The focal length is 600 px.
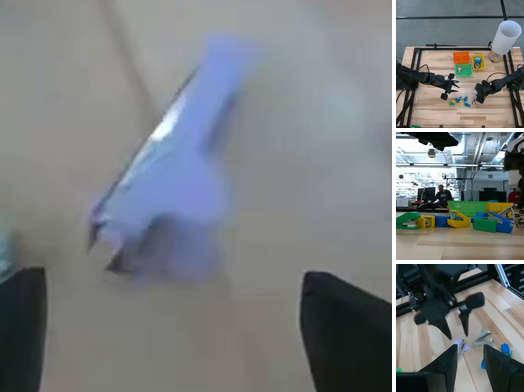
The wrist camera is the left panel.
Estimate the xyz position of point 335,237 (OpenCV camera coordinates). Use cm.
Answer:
(3.1, 0.9, 14.3)

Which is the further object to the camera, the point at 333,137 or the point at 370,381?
the point at 333,137

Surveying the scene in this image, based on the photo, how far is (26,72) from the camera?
149mm

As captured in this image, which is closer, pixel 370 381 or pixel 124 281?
pixel 370 381

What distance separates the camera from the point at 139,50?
14.8cm

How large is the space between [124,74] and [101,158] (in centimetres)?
2.2

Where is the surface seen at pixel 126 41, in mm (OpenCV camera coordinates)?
(-18, -38, 149)

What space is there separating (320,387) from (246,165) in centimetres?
5.9

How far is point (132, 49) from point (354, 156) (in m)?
0.059

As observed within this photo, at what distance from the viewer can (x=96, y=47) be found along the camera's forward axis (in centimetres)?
14.9

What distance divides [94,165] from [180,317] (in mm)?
42

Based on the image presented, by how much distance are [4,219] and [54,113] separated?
0.029 metres

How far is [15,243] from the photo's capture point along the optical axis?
5.75 inches

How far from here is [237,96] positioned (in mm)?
147

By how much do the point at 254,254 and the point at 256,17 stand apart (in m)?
0.057

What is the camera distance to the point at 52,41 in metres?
0.150

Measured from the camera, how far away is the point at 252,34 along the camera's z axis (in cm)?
14.8

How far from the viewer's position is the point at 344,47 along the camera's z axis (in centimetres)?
14.7

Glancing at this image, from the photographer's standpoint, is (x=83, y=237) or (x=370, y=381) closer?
(x=370, y=381)

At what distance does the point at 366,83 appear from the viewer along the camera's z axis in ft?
0.478

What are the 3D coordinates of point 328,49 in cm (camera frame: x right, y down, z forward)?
(3.1, -3.5, 14.7)
